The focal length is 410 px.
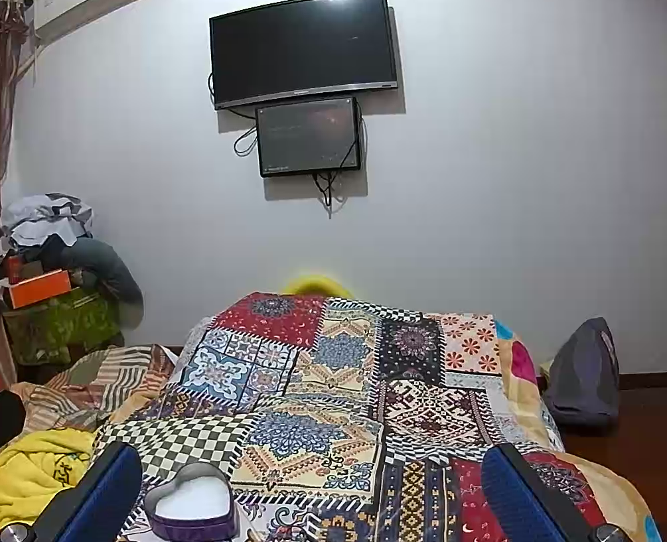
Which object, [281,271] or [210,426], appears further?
[281,271]

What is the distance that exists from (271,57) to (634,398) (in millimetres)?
2157

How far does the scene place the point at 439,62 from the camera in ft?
4.727

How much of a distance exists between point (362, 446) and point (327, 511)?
0.119 meters

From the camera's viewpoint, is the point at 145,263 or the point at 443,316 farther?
the point at 145,263

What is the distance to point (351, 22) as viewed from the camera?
4.582ft

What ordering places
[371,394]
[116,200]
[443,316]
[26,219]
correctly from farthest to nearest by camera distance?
[116,200], [26,219], [443,316], [371,394]

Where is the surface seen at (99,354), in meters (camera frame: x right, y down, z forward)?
(-0.804, 0.265, 1.226)

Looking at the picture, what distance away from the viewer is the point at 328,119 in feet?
4.900

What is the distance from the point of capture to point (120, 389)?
40.76 inches

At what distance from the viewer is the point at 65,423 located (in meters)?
0.807

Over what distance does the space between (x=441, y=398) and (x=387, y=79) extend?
3.904ft

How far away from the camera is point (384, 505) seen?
374 mm

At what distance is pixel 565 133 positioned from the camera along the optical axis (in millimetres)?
1408

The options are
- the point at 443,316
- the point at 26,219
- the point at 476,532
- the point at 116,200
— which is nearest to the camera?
the point at 476,532

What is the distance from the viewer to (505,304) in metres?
1.607

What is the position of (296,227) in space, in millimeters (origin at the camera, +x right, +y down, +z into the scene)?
(-151, -182, 1684)

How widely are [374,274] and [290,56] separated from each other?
955 mm

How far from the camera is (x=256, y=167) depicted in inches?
65.08

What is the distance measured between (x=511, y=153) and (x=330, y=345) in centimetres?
112.0

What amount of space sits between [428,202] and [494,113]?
1.508 feet

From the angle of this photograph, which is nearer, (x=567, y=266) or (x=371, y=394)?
(x=371, y=394)

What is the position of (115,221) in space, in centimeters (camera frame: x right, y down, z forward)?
(-105.3, -27.6, 180.1)
